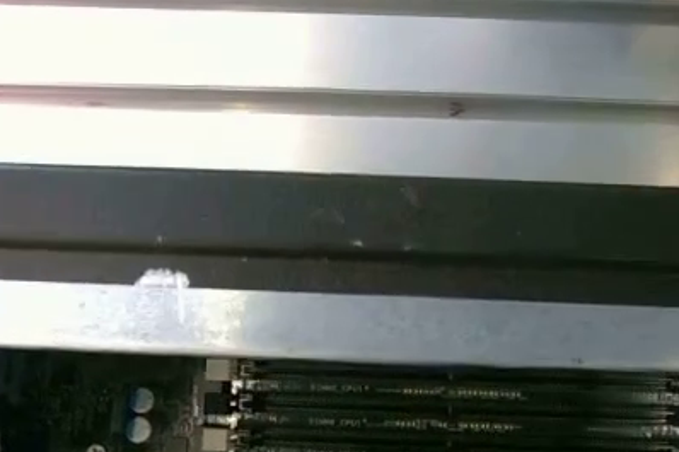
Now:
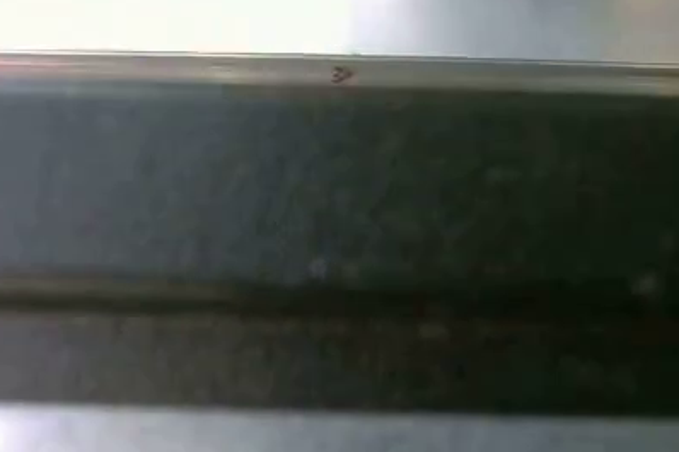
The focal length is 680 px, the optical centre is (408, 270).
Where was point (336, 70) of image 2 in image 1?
[452, 105]
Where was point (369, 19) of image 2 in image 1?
[483, 64]
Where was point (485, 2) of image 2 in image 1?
[579, 51]
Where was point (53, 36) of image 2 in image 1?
[221, 75]
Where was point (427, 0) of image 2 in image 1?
[531, 49]
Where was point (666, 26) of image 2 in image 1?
out of view
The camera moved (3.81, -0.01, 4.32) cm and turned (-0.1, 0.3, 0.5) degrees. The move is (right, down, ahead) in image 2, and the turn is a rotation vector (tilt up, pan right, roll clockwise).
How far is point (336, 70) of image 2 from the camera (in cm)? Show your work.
Same point in image 1: (452, 105)
Lens distortion: small
Corrected for the turn = (452, 105) rotated by (0.1, -0.3, -0.5) degrees = (447, 103)
Parallax in x = 447 - 336 = 111 px
Pixels from centre = 447 - 408 = 39 px
Depth = (focal length · move right - pixels from centre · move ahead) / parallax = (680 · 3.81 - 39 · 4.32) / 111 = (2590.8 - 168.48) / 111 = 2422.32 / 111 = 21.8 cm
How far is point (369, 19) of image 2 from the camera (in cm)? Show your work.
Same point in image 1: (483, 64)
Lens distortion: small
Corrected for the turn = (483, 64) rotated by (0.1, -0.3, -0.5) degrees = (478, 62)
Parallax in x = 478 - 369 = 109 px
Pixels from centre = 478 - 408 = 70 px
Depth = (focal length · move right - pixels from centre · move ahead) / parallax = (680 · 3.81 - 70 · 4.32) / 109 = (2590.8 - 302.4) / 109 = 2288.4 / 109 = 21.0 cm
